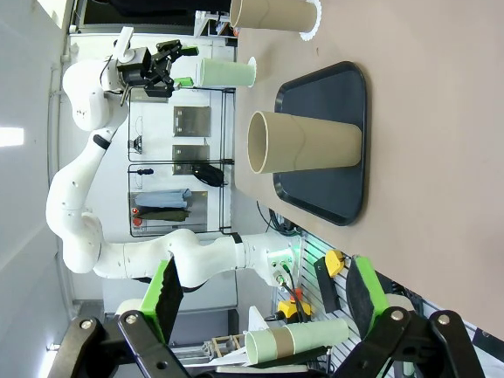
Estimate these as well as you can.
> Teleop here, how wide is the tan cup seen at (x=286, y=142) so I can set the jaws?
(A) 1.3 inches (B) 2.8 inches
B
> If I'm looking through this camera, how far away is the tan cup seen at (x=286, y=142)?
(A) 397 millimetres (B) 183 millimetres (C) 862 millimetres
A
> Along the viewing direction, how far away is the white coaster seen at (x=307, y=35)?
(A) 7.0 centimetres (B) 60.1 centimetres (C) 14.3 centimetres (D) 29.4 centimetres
B
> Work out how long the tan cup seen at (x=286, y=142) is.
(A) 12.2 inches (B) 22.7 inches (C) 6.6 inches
C
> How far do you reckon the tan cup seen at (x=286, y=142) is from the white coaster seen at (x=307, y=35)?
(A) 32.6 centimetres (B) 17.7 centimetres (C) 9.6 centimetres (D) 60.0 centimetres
A
